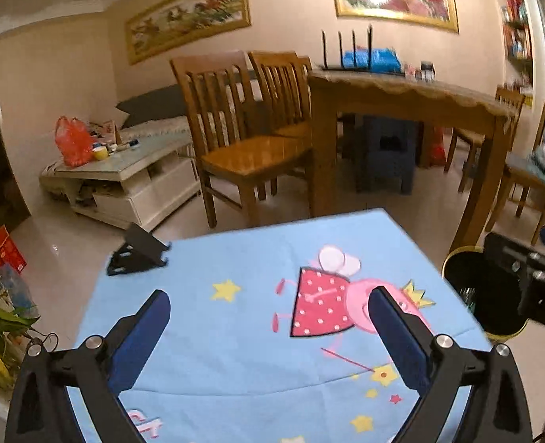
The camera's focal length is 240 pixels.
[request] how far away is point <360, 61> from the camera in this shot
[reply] That's 1.077 m.
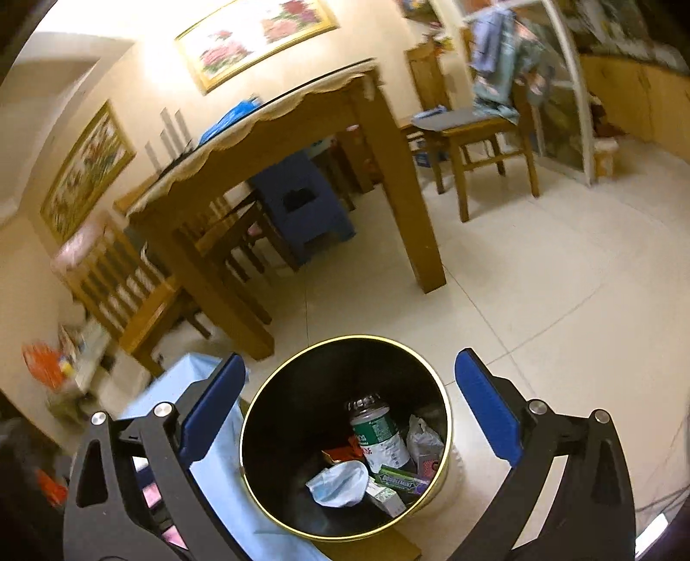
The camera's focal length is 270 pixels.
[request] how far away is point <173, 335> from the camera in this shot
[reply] That's 1.510 m.
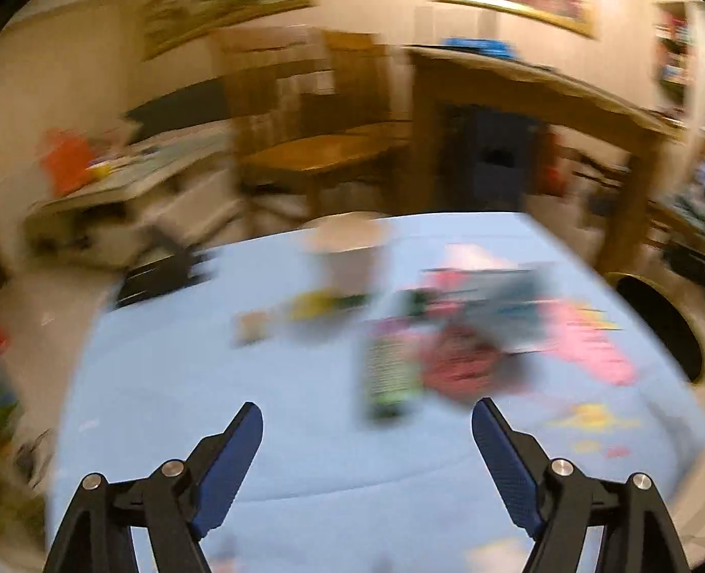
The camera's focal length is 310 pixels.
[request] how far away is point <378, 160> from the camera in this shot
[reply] That's 0.878 m.
